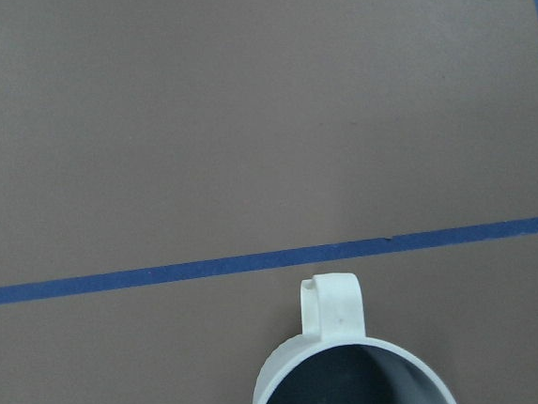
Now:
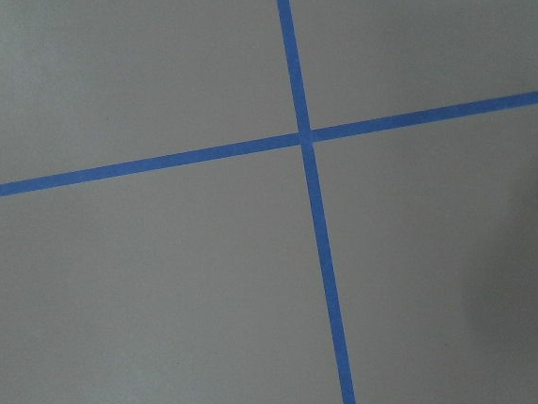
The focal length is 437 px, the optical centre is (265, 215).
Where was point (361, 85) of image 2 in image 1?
[28, 234]
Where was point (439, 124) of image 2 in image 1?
[126, 290]
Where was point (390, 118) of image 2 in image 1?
[60, 279]
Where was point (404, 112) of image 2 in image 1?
[80, 271]
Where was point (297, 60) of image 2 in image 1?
out of view
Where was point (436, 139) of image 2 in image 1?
[119, 311]
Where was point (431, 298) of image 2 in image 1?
out of view
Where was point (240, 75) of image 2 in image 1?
out of view
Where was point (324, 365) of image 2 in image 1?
out of view
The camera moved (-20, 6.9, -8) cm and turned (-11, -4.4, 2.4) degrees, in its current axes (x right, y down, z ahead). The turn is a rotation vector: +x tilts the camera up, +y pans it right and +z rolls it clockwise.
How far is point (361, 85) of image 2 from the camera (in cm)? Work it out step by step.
Same point in image 1: (28, 234)
Lens distortion: small
Corrected for the turn = (28, 234) rotated by (11, 4.4, -2.4) degrees = (67, 159)
Shift in x = 67 - 361 = -294 px
Pixels from centre = 67 - 265 = -198 px
Depth = (focal length · move right - pixels from centre · move ahead) / shift = (437 · (-20) - (-198) · (-8)) / (-294) = (-8740 - 1584) / (-294) = -10324 / (-294) = 35.1 cm
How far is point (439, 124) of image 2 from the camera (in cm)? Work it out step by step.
Same point in image 1: (126, 290)
Lens distortion: small
Corrected for the turn = (126, 290) rotated by (11, 4.4, -2.4) degrees = (165, 210)
Shift in x = 165 - 439 = -274 px
Pixels from centre = 165 - 265 = -100 px
Depth = (focal length · move right - pixels from centre · move ahead) / shift = (437 · (-20) - (-100) · (-8)) / (-274) = (-8740 - 800) / (-274) = -9540 / (-274) = 34.8 cm
